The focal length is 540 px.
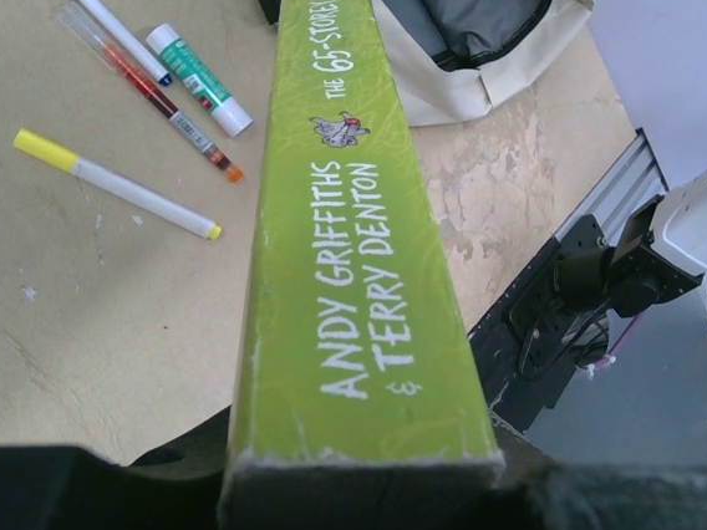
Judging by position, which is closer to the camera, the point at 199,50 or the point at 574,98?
the point at 199,50

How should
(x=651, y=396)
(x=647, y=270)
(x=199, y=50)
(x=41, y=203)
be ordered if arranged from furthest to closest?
(x=651, y=396) → (x=647, y=270) → (x=199, y=50) → (x=41, y=203)

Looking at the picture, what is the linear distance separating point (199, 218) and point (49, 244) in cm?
8.5

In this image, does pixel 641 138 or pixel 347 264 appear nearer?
pixel 347 264

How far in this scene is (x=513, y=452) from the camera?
0.074 m

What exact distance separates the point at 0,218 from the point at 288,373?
306 mm

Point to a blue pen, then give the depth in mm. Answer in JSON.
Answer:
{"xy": [108, 16], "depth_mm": 344}

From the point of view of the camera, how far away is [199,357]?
355 millimetres

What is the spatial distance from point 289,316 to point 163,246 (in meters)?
0.301

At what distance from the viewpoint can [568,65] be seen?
25.24 inches

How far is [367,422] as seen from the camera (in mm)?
61

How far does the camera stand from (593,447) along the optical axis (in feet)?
1.803

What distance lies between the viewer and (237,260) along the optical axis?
0.377 metres

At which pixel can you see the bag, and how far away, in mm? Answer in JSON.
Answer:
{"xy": [488, 54], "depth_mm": 475}

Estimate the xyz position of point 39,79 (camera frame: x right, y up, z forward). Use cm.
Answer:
(-18.3, 10.9, 32.8)

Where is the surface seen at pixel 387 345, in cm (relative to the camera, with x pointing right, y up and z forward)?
(0.5, -1.1, 7.0)

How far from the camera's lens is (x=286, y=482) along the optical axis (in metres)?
0.057

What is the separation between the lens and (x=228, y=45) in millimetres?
396

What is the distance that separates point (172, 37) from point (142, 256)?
0.143 m
